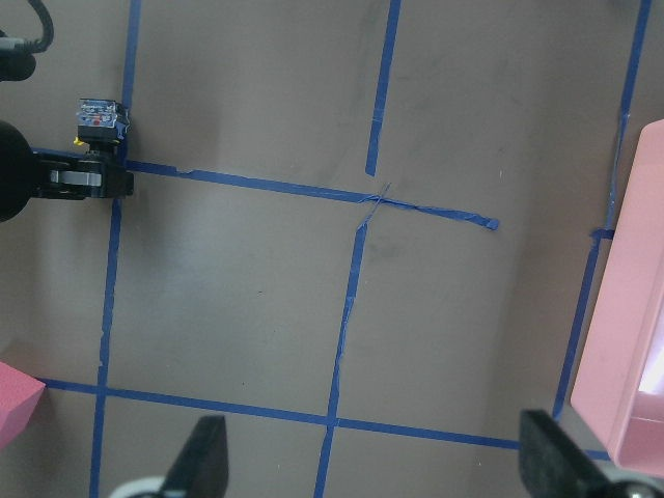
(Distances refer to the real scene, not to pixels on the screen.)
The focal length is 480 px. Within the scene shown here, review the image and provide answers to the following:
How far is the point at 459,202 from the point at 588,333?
0.628 feet

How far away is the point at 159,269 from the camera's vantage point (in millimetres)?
484

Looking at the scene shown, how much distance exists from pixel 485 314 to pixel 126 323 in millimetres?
366

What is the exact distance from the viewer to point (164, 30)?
17.79 inches

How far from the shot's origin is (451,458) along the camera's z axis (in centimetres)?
51.3

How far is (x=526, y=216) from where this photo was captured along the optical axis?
18.77 inches

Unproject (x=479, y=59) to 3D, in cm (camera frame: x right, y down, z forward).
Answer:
(13.9, -18.1, 45.6)

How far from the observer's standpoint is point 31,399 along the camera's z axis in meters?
0.48

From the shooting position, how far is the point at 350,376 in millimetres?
500

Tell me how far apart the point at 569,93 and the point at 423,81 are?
140mm

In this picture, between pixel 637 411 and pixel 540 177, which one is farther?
pixel 637 411

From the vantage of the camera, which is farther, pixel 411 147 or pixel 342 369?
pixel 342 369

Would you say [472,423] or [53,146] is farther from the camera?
[472,423]

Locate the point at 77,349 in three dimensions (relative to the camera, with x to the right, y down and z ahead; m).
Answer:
(-0.264, 0.102, 0.496)

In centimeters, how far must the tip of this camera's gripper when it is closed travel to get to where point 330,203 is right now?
33.1

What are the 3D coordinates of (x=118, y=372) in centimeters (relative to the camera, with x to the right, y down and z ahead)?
(-22.3, 12.7, 50.0)

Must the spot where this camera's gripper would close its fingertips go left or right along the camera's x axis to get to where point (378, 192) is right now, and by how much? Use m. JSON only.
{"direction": "right", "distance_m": 0.032}

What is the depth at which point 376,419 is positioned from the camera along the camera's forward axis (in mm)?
507

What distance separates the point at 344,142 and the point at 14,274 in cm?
35.8

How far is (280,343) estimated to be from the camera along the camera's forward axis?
495 mm

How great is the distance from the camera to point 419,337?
0.49 metres

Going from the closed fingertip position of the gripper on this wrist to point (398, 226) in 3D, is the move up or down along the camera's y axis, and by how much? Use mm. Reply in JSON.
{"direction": "up", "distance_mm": 82}

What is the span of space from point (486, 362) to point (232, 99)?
36.6 centimetres

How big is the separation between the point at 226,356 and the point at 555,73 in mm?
427

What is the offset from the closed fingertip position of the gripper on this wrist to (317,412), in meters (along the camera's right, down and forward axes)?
(-0.028, 0.112, 0.345)
